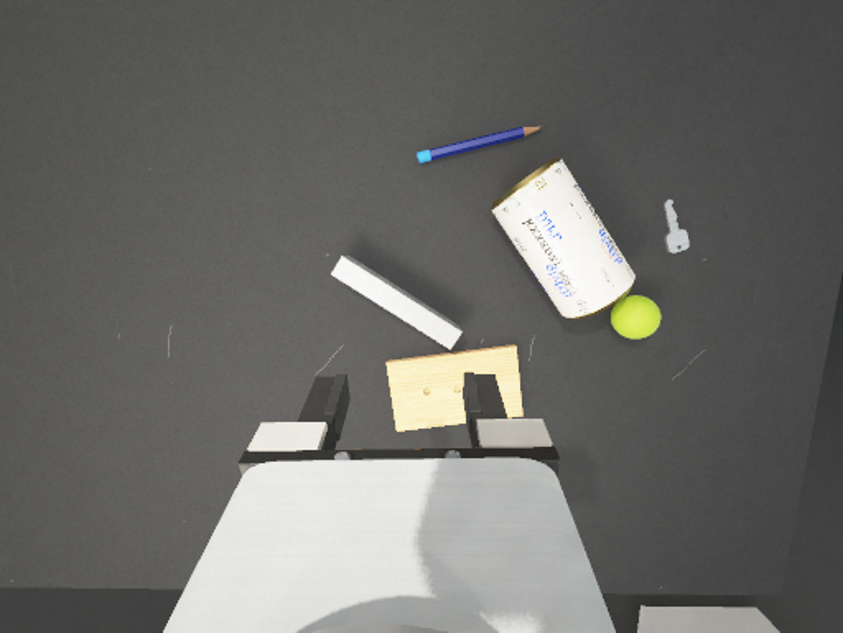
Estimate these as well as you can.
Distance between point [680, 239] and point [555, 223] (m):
0.153 m
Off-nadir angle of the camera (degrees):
9°
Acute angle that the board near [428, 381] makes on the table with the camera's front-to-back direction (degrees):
83°
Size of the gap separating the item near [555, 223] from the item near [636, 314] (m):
0.019 m
